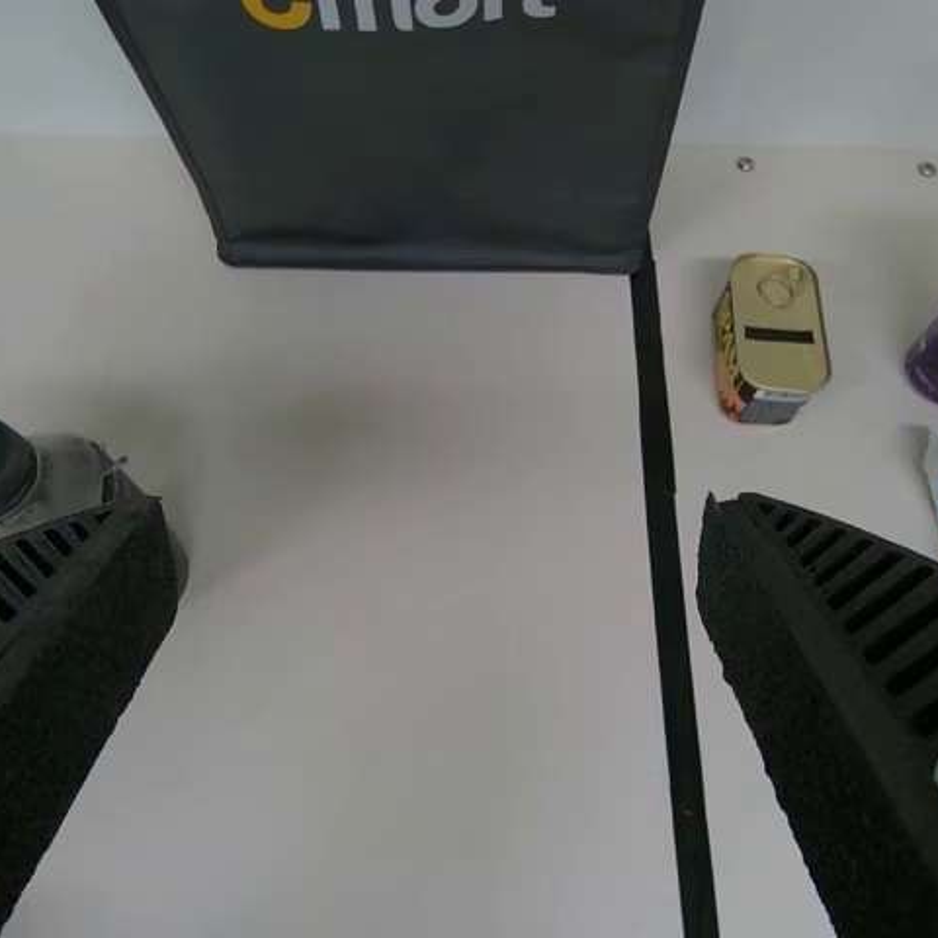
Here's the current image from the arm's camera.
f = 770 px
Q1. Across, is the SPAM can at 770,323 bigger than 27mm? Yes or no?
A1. Yes

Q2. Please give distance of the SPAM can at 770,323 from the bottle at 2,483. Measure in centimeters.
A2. 41.1cm

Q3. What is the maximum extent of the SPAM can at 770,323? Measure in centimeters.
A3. 10.9cm

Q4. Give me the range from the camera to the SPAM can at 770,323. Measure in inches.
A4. 18.5in

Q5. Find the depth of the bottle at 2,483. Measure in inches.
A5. 11.5in

